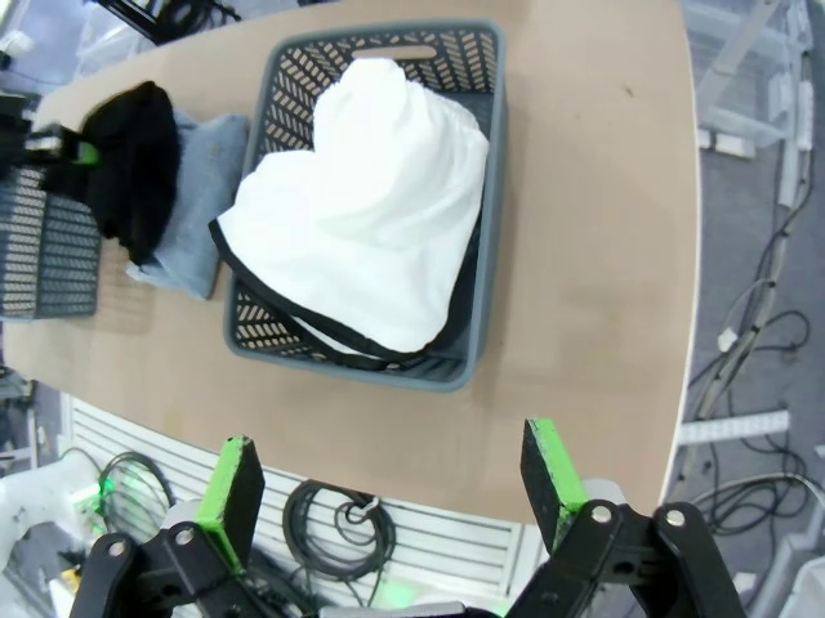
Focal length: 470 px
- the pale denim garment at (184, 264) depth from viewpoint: 20.2 inches.
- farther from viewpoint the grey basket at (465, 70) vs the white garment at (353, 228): The grey basket.
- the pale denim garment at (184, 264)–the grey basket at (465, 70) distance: 15.0 inches.
